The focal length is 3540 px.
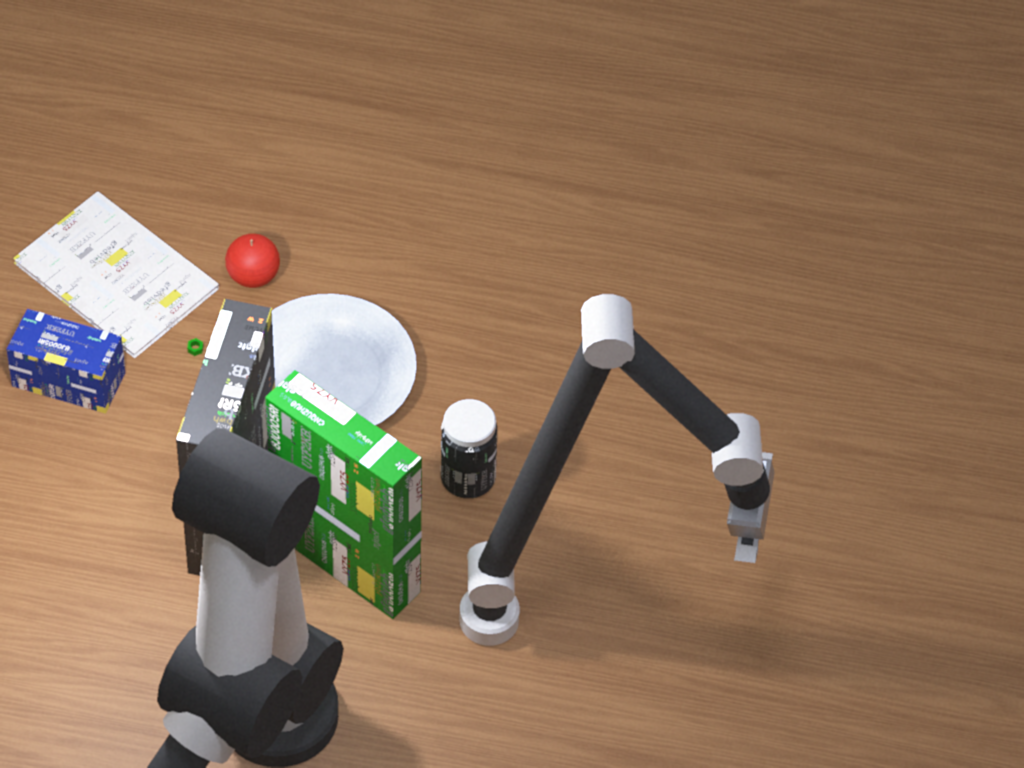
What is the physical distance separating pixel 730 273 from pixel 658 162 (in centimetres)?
20.5

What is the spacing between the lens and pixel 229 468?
3.738 metres

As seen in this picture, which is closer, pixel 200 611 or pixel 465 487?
pixel 200 611

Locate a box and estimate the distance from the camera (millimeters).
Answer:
(66, 361), 4419 millimeters

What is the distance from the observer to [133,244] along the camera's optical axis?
15.154 feet

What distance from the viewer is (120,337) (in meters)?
4.443

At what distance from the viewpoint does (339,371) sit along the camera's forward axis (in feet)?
14.822

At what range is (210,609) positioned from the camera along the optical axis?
3.793 metres

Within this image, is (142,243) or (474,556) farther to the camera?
(142,243)

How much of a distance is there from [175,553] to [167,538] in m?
0.024

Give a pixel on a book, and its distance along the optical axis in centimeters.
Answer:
(116,273), 459.1 centimeters

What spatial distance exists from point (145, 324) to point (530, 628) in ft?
2.173

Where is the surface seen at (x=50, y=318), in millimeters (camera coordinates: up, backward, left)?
(82, -4457, 581)

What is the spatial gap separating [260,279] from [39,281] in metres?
0.291

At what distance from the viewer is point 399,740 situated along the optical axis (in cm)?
421.2

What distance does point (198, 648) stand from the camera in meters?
3.824

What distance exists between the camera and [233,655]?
12.476 feet

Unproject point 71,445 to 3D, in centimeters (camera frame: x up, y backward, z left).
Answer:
(-7.7, -444.5, 55.3)

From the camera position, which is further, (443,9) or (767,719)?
(443,9)
